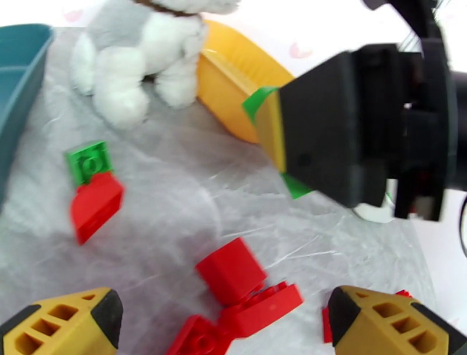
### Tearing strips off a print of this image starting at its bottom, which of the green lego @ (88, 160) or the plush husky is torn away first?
the green lego

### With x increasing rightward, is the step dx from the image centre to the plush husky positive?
no

